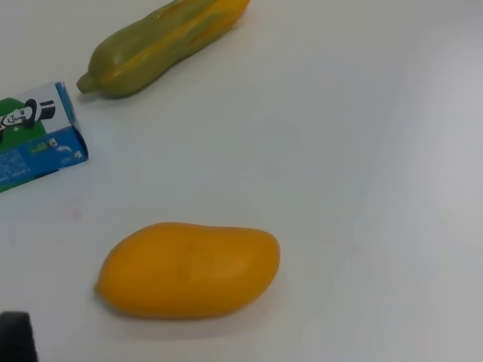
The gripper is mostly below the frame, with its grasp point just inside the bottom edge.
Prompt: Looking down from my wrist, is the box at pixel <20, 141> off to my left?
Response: Yes.

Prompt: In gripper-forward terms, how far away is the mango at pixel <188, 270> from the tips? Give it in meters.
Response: About 0.21m.

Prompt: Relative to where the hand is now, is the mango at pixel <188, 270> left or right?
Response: Left.

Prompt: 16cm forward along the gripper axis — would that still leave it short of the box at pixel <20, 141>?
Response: Yes.

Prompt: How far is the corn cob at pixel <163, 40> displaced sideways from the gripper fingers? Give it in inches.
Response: Left: 3in.

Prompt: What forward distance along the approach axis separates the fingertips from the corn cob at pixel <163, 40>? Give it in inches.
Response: About 17in.

